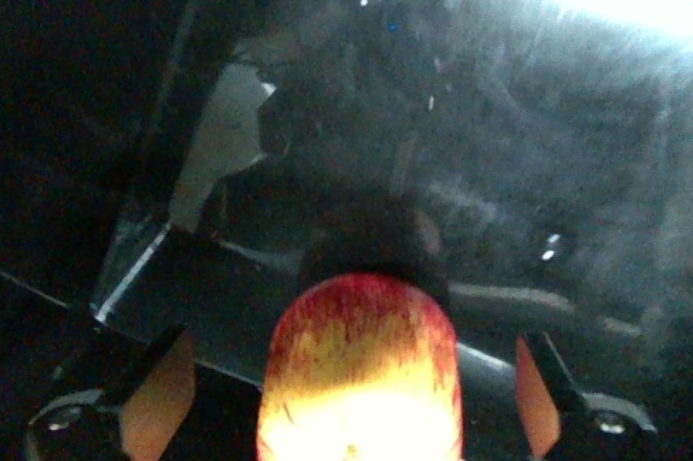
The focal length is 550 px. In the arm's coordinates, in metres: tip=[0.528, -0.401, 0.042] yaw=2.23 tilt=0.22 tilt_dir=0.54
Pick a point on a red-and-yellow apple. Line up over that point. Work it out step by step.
Red-and-yellow apple: at (359, 386)
Where the gripper would land: (354, 360)
Gap right in the image ≈ 0.003 m
Gap up in the image ≈ 0.000 m
Image right, in the arm's axes = (cos(yaw), sin(yaw)) = (cos(2.23), sin(2.23)) = (-0.612, 0.790)
Image up, in the arm's axes = (-sin(yaw), cos(yaw)) = (-0.790, -0.612)
Move = gap right * image right + gap up * image up = 0.003 * (-0.612, 0.790) + 0.000 * (-0.790, -0.612) = (-0.002, 0.002) m
Target = tip + move = (0.528, -0.401) + (-0.002, 0.002) = (0.526, -0.399) m
Distance to move = sqrt((-0.002)^2 + 0.002^2) = 0.003 m
Already lined up (within 0.02 m)? 0.003 < 0.02, so yes
